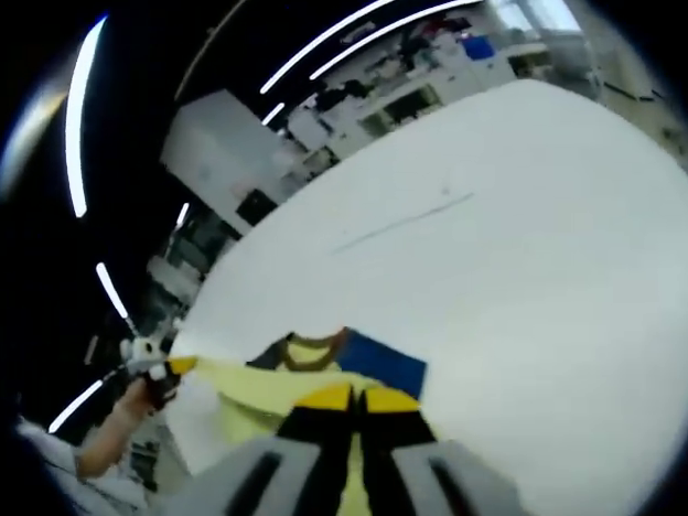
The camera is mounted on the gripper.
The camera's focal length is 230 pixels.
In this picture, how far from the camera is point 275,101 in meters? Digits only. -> 4.12
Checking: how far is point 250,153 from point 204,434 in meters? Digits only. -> 2.96
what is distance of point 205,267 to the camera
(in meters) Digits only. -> 5.12
